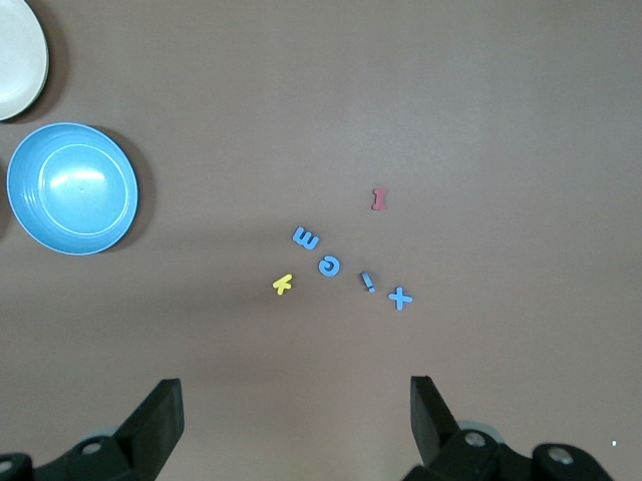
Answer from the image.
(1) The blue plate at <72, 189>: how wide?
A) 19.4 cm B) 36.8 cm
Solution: A) 19.4 cm
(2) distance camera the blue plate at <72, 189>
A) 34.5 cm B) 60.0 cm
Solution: B) 60.0 cm
